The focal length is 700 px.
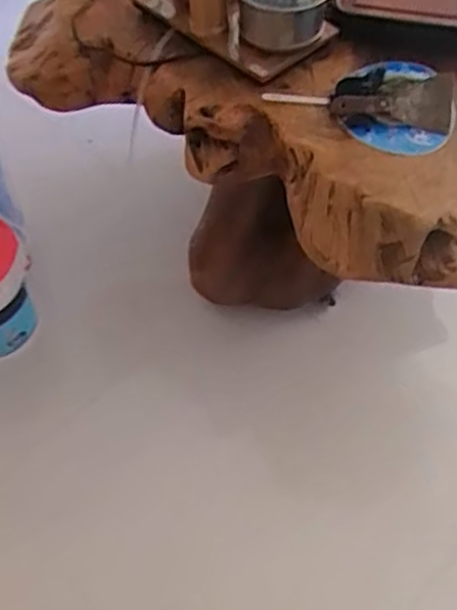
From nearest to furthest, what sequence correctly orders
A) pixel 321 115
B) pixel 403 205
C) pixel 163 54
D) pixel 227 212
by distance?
pixel 403 205, pixel 321 115, pixel 163 54, pixel 227 212

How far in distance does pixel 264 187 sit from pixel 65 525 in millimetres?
1069

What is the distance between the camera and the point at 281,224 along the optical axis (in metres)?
1.549

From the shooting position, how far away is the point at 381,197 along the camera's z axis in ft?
3.608

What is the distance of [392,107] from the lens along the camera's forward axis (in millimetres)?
1189

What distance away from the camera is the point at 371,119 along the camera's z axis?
46.83 inches

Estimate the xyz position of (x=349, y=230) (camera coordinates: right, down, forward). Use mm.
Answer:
(195, -117, 1139)

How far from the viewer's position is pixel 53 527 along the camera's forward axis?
6.173 feet

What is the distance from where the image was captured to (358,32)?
4.276 ft

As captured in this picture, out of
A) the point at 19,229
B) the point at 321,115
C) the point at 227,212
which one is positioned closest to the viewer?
the point at 321,115

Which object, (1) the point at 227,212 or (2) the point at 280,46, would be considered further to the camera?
(1) the point at 227,212

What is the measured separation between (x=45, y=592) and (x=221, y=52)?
1.415 meters

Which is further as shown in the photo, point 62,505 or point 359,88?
point 62,505

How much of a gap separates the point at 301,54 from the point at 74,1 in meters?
0.498

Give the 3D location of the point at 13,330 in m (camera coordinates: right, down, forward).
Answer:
(-0.485, 0.059, 1.580)

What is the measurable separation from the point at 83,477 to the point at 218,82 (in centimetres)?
110.9

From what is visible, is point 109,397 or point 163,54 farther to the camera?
point 109,397

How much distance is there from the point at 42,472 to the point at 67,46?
1103mm

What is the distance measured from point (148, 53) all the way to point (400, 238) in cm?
63.8

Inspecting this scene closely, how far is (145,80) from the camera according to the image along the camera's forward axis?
1.317m

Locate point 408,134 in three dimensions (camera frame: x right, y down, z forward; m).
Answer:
(0.299, -0.280, 1.188)

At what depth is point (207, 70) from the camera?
128.1 centimetres

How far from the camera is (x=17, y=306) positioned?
60.92 inches
